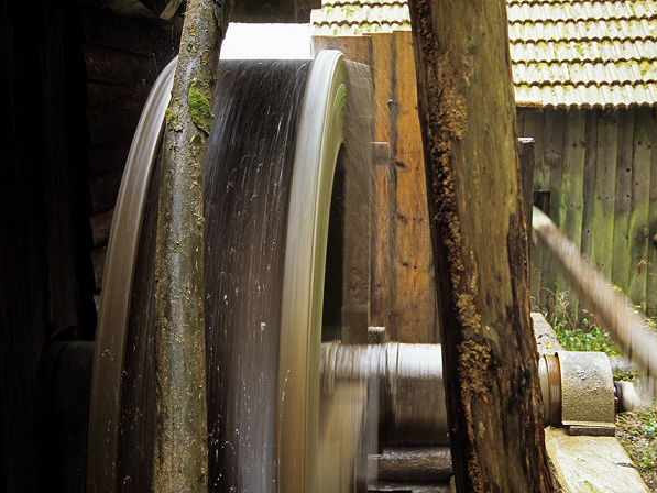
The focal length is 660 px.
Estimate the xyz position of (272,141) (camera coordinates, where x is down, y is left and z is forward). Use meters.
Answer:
(-0.41, 0.22, 2.56)

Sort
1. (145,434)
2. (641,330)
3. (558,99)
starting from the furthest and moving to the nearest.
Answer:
1. (558,99)
2. (145,434)
3. (641,330)

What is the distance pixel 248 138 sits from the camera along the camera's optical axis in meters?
2.61

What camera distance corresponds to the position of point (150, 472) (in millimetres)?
2082

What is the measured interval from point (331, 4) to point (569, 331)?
171 inches

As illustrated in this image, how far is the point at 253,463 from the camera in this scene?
85.0 inches

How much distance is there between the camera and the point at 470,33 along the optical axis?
5.50 feet

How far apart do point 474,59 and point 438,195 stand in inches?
14.1

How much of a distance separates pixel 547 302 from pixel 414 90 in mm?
3833

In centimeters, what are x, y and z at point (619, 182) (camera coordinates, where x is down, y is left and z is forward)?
(-71, -319, 714)

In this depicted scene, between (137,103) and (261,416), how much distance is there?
192cm

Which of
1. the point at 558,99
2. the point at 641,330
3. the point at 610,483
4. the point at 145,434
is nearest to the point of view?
the point at 641,330

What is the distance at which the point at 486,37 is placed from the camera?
5.52 ft

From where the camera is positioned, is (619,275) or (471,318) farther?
(619,275)

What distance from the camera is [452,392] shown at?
1756 mm

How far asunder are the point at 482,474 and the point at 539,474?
0.17 m

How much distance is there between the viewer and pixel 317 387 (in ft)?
6.90

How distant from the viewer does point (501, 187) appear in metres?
1.70

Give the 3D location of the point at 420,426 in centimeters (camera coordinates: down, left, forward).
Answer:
(79, -41, 289)

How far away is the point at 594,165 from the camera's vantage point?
7136mm

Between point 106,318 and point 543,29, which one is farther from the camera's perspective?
point 543,29

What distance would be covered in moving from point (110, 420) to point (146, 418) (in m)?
0.11

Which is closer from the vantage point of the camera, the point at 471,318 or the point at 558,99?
the point at 471,318
